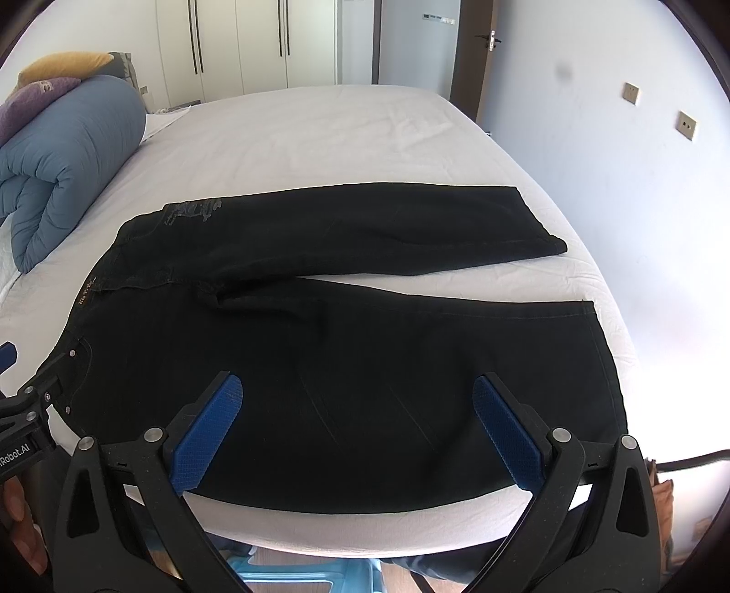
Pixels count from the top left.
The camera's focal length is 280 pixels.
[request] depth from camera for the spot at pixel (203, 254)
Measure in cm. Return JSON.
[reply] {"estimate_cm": 34.8}
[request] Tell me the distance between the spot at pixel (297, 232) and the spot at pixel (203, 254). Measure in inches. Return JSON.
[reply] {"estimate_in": 5.5}
